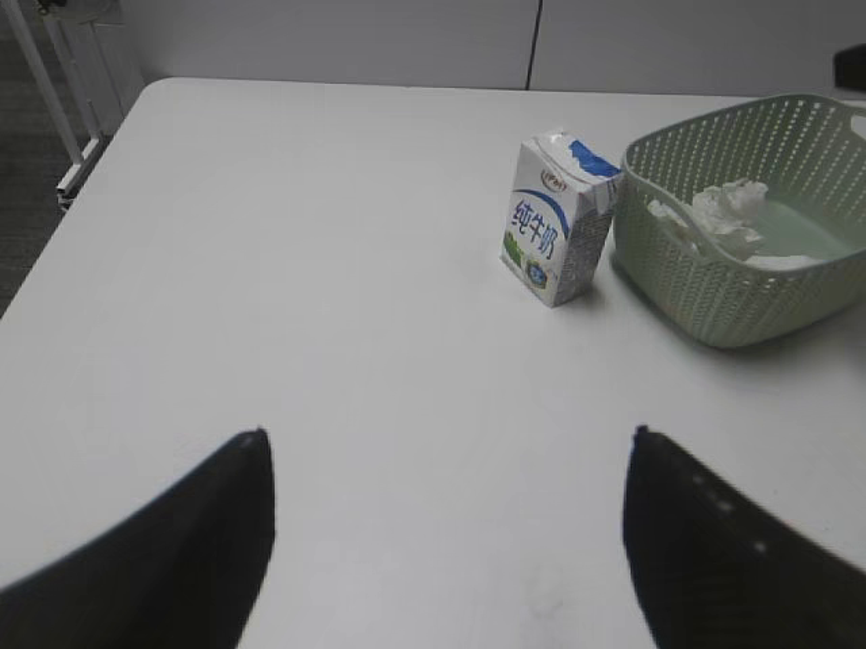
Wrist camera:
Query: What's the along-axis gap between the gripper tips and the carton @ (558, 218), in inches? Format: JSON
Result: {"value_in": 12}
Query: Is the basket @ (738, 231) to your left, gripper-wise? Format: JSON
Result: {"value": false}
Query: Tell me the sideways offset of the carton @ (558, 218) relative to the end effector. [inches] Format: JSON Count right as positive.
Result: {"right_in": 3}
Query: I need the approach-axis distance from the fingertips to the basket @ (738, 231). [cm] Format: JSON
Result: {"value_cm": 35}
